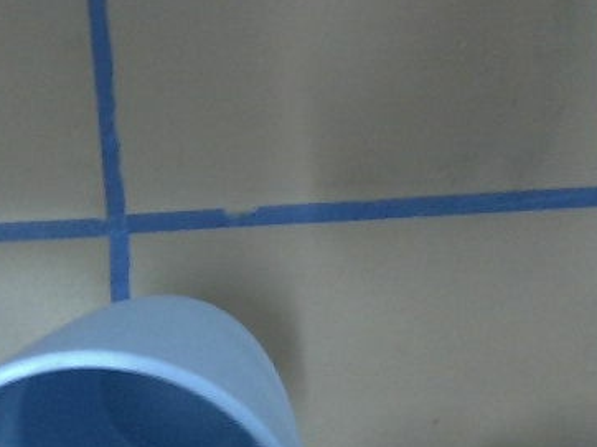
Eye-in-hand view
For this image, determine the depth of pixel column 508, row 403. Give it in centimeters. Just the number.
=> 38
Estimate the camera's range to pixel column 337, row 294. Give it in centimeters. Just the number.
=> 37
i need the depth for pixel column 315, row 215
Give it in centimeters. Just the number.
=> 37
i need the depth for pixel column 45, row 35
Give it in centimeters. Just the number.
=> 35
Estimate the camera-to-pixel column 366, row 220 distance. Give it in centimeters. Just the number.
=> 37
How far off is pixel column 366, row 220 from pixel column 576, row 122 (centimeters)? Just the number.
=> 10
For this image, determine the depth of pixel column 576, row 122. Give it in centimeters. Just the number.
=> 36
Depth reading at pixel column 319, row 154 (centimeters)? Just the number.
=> 36
